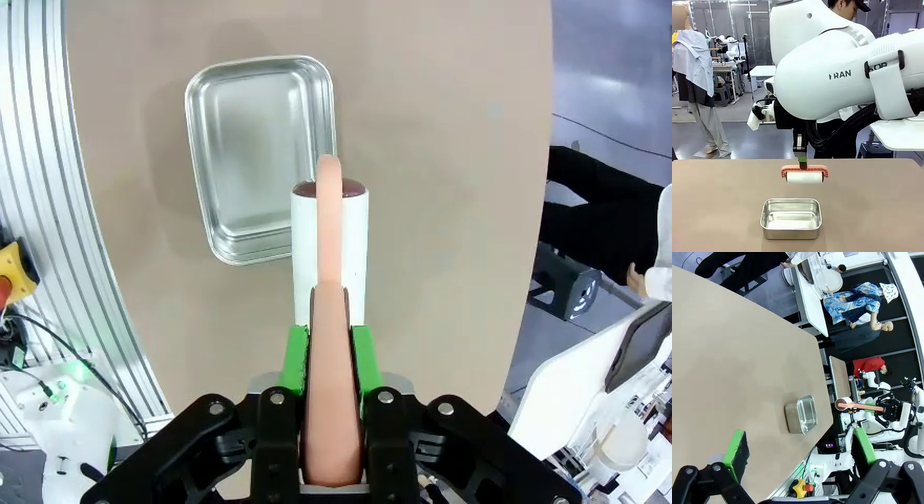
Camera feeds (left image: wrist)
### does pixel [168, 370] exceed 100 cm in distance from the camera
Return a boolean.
false

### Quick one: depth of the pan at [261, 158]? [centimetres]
37.3

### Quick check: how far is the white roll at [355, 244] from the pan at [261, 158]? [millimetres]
214

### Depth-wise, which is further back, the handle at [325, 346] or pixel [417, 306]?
pixel [417, 306]

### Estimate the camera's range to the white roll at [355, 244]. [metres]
0.202

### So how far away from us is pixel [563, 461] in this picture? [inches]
46.4

